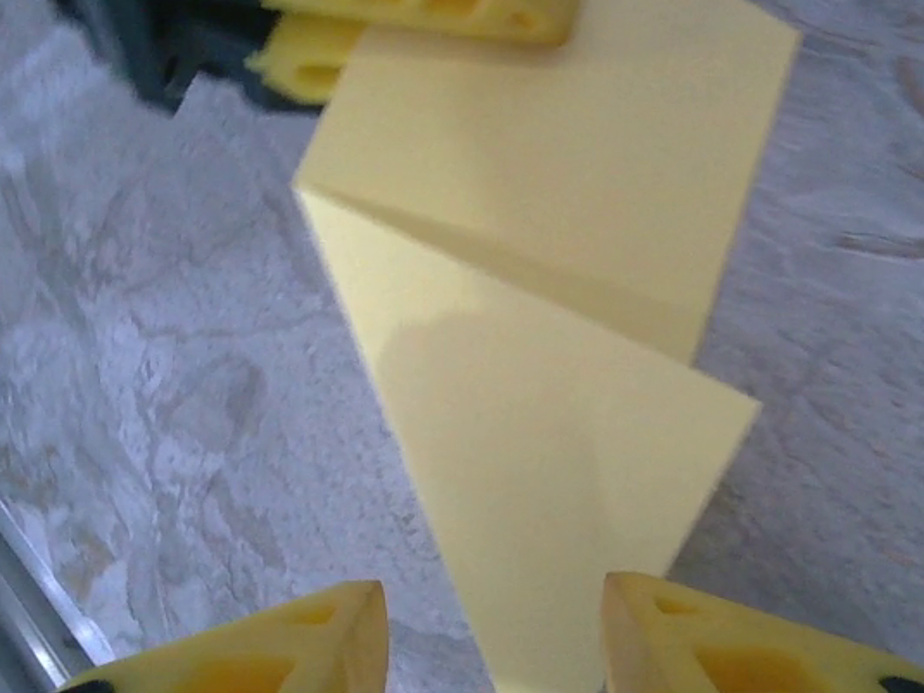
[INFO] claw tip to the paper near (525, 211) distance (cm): 7.9
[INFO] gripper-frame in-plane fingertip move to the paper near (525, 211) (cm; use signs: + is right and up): 0.7, 4.0
